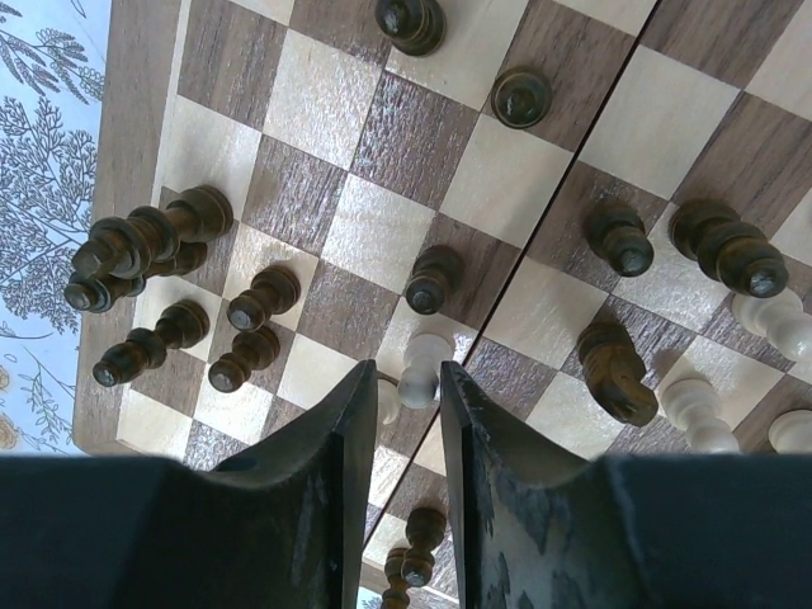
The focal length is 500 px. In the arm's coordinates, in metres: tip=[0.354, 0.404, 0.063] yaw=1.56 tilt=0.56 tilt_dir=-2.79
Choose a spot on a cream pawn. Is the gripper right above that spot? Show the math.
Cream pawn: pixel (421, 382)
Where the gripper would land: (405, 374)
Gap right in the image ≈ 0.006 m
Gap up in the image ≈ 0.000 m
Image right, in the arm's axes = (cos(yaw), sin(yaw)) = (cos(1.56), sin(1.56)) = (0.011, 1.000)
Image up, in the arm's axes = (-sin(yaw), cos(yaw)) = (-1.000, 0.011)
Move = gap right · image right + gap up · image up = 0.006 · (0.011, 1.000) + 0.000 · (-1.000, 0.011) = (0.000, 0.006) m
New position = tip + move = (0.354, 0.404) + (0.000, 0.006) = (0.354, 0.410) m
Distance to move = √(0.000² + 0.006²) = 0.006 m
Lined up (within 0.02 m)? 0.006 < 0.02, so yes
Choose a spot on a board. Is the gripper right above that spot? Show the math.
Board: pixel (306, 90)
Where the gripper would land: (405, 374)
Gap right in the image ≈ -0.033 m
Gap up in the image ≈ 0.080 m
Image right, in the arm's axes = (cos(yaw), sin(yaw)) = (cos(1.56), sin(1.56)) = (0.011, 1.000)
Image up, in the arm's axes = (-sin(yaw), cos(yaw)) = (-1.000, 0.011)
Move = gap right · image right + gap up · image up = -0.033 · (0.011, 1.000) + 0.080 · (-1.000, 0.011) = (-0.080, -0.032) m
New position = tip + move = (0.354, 0.404) + (-0.080, -0.032) = (0.274, 0.372) m
Distance to move = √((-0.080)² + (-0.032)²) = 0.086 m
Lined up (within 0.02 m)? 0.086 ≥ 0.02, so no
